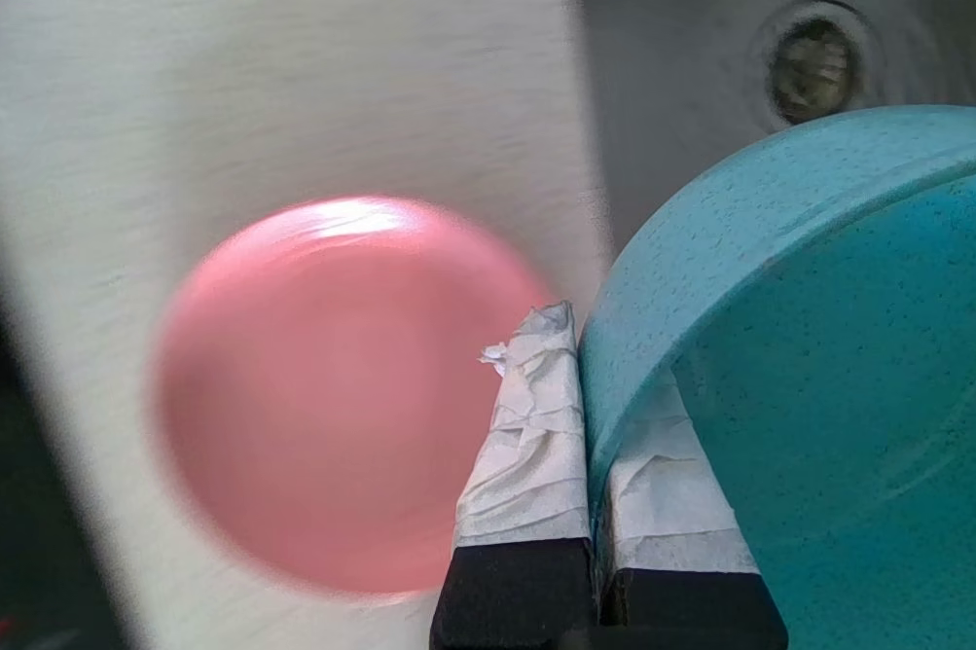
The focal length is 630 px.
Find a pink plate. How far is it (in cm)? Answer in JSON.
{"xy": [325, 389], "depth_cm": 31.9}
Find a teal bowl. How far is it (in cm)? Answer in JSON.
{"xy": [914, 491], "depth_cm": 17.4}
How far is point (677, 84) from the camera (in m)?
0.53
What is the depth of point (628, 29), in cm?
51.7
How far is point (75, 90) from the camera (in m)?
0.28
